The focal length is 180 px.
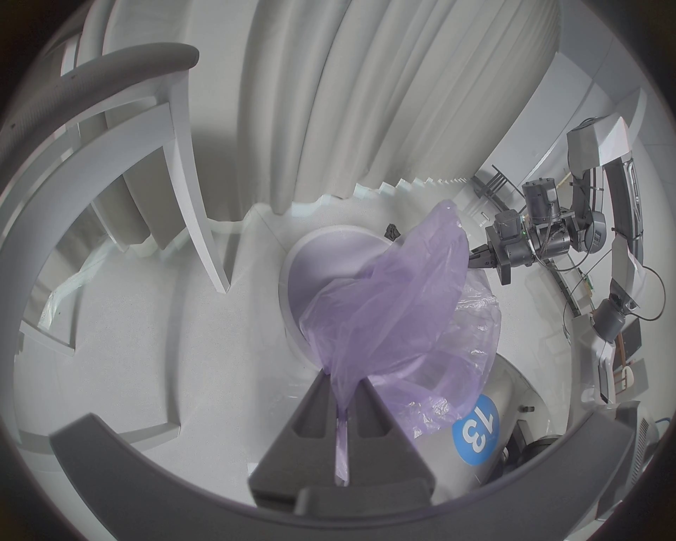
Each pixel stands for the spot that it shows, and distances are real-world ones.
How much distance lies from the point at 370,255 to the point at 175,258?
1.644 ft

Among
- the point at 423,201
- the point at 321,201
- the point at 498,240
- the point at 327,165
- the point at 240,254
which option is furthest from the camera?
the point at 423,201

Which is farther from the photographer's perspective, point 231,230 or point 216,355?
point 231,230

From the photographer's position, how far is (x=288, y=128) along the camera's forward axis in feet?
1.123

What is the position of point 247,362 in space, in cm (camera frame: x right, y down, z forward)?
(-18.4, 18.6, 32.8)

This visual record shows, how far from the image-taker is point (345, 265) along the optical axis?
34.4 cm

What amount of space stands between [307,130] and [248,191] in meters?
0.236

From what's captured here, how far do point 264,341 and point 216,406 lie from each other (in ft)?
0.553

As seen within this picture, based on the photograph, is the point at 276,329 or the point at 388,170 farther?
the point at 388,170

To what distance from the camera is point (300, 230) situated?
0.591 metres

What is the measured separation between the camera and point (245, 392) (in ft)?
0.961

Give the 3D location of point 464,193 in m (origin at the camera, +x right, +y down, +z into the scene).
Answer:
(1.409, -0.863, 1.674)

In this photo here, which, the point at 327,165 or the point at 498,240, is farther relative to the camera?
the point at 327,165

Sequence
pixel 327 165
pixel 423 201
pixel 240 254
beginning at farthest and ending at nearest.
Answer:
pixel 423 201
pixel 327 165
pixel 240 254

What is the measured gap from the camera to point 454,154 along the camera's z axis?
112.1 cm

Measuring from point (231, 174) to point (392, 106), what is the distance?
0.595 meters

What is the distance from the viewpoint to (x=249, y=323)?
374 millimetres

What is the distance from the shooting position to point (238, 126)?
0.949ft

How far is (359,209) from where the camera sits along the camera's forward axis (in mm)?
766

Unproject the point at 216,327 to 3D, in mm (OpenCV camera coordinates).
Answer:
(-264, 122, 345)

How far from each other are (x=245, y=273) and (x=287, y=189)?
268mm

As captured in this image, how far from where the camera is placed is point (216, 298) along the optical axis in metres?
0.379

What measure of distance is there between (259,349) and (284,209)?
421mm
